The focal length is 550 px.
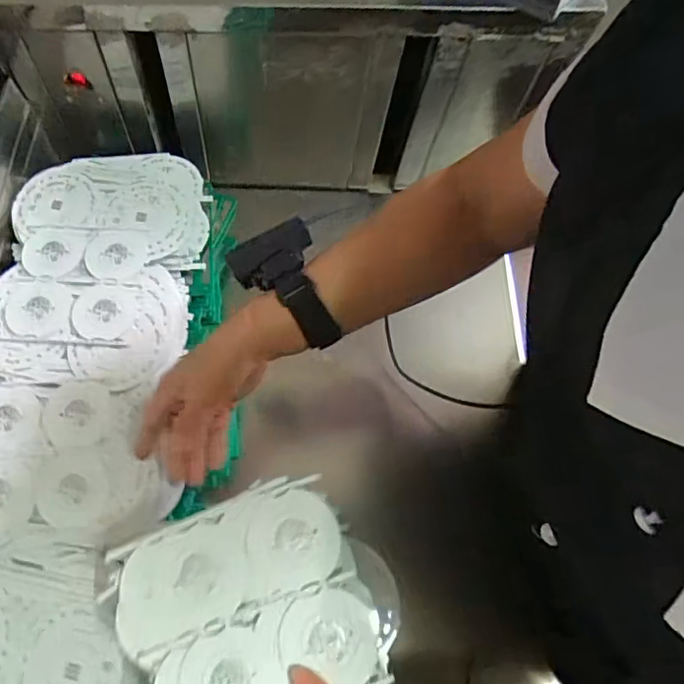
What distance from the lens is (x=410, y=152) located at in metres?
0.71

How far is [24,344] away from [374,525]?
1.860 ft

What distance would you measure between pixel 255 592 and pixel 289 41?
1.655 feet

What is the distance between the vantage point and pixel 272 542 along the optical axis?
39.4 centimetres

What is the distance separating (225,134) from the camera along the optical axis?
66.3 cm

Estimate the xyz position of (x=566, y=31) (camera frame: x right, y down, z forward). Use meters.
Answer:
(0.205, -0.296, 0.554)

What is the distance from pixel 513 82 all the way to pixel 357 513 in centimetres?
60.5

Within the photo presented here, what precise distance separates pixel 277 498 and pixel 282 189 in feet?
1.62

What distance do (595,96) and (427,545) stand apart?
2.072ft

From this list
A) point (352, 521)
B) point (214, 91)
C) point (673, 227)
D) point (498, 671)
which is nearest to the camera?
point (673, 227)

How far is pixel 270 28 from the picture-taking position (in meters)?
0.53

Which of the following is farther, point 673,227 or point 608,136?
point 608,136

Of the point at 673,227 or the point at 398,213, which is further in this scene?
the point at 398,213

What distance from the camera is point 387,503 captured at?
2.830 feet

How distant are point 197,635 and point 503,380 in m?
0.50

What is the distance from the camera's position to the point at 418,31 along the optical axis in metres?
0.55

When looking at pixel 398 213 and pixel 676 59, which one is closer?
pixel 676 59

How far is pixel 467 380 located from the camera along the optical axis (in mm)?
762

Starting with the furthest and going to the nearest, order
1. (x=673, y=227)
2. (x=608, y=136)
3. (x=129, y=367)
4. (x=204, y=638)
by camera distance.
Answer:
(x=129, y=367), (x=204, y=638), (x=608, y=136), (x=673, y=227)

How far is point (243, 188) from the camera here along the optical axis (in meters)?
0.76

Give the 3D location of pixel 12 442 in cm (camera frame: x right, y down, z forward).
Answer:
(-30.7, 9.4, 47.0)

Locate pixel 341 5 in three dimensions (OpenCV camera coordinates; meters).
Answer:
(-0.005, -0.323, 0.519)

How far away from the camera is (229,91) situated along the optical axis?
0.60 metres
